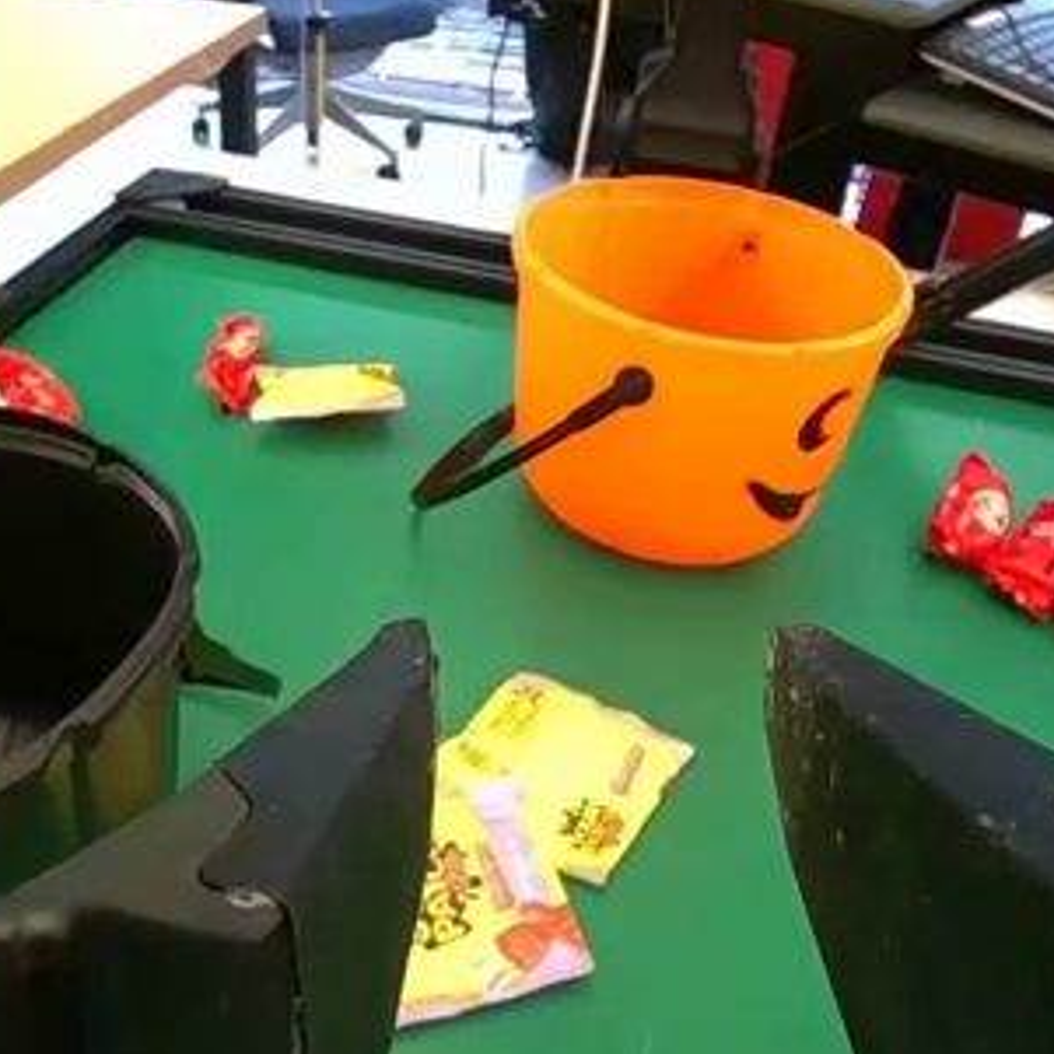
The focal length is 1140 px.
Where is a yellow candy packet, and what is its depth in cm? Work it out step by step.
Location: (600, 765)
Endpoints: (480, 713), (647, 822)
Span in pixels = √((647 - 480)² + (822 - 713)²) = 199 px
True span ≈ 7.6 cm
Depth = focal length × true span / span in pixels = 1140 × 7.6 / 199 = 43.5 cm
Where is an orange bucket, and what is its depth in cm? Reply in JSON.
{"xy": [670, 250], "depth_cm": 58.6}
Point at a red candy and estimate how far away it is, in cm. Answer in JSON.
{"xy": [1027, 565], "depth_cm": 52.3}
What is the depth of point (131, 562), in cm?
35.7
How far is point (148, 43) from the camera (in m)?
1.076
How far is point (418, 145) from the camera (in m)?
3.241
